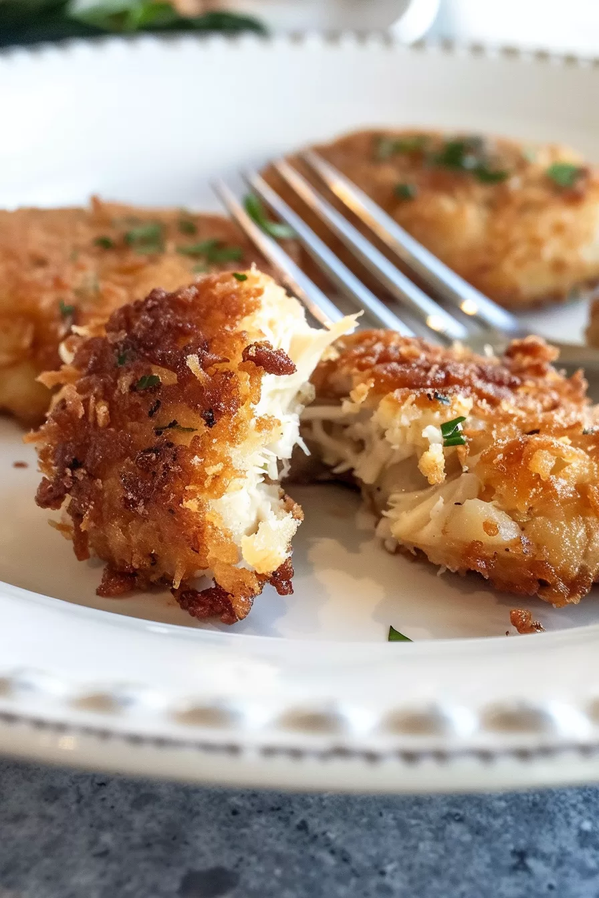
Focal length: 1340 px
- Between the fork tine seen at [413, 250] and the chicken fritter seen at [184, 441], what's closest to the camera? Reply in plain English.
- For the fork tine seen at [413, 250] versus the chicken fritter seen at [184, 441], closer to the camera is the chicken fritter.
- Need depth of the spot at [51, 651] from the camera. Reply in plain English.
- The z-distance from the camera to the spot at [51, 651] is 152 millimetres.
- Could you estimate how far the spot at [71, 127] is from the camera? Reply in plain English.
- The image puts the spot at [71, 127] at a depth of 265 millimetres.
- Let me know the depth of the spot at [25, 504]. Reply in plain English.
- From the viewpoint of this photo, the spot at [25, 504] is 190 millimetres away.
